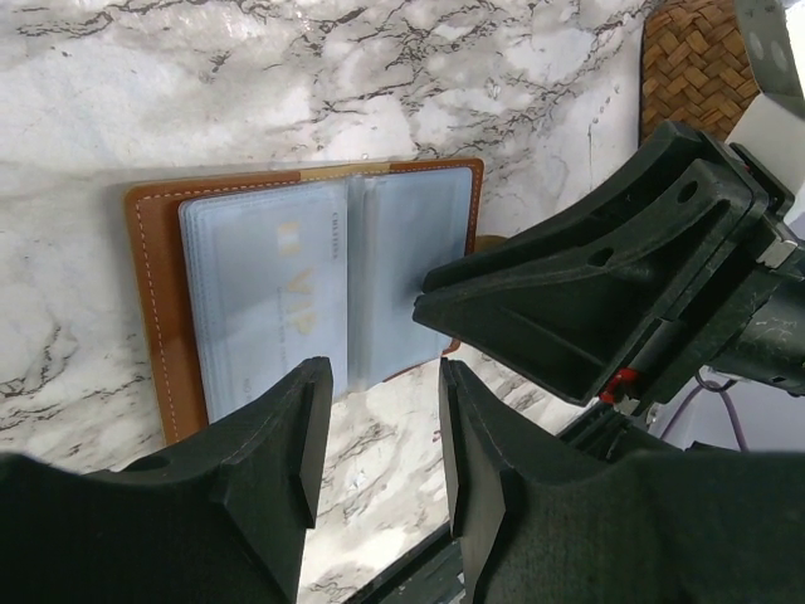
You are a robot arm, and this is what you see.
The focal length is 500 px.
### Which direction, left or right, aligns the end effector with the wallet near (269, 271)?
Left, judging by the image.

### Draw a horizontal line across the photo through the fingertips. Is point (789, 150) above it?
Yes.

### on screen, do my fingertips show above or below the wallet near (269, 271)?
In the frame, the fingertips are below the wallet near (269, 271).

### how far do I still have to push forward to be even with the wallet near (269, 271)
Around 37 millimeters forward.

